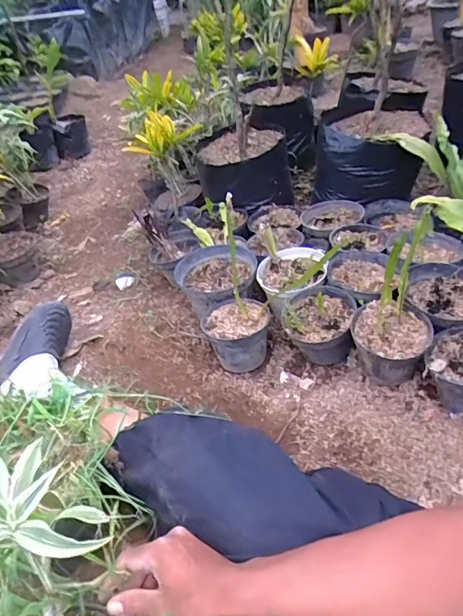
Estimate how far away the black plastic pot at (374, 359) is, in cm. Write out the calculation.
Edge pixels: (378, 301), (379, 385)
Physical span ≈ 14.3 cm
Apparent span = √((379 − 378)² + (385 − 301)²) = 84 px
Focal length ≈ 440 px
Depth = focal length × physical span / apparent span = 440 × 14.3 / 84 = 74.9 cm
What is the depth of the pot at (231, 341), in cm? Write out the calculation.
Edge pixels: (234, 299), (234, 373)
Physical span ≈ 14.3 cm
Apparent span = 373 − 299 = 74 px
Depth = focal length × physical span / apparent span = 440 × 14.3 / 74 = 85.0 cm
